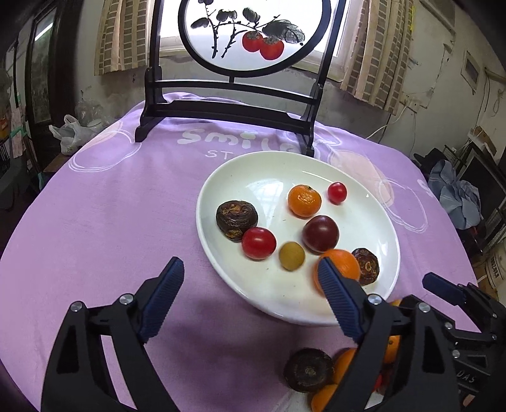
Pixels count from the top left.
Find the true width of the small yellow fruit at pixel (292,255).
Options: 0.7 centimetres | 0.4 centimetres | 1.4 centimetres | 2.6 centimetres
2.6 centimetres
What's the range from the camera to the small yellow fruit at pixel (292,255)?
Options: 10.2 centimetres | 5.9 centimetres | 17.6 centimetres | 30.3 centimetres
17.6 centimetres
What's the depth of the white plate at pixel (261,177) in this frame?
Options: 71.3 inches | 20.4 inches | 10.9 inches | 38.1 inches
10.9 inches
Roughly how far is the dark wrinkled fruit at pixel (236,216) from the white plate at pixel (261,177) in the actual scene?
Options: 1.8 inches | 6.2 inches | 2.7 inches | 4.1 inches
4.1 inches
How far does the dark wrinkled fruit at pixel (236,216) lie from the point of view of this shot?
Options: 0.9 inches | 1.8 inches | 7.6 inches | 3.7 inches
7.6 inches
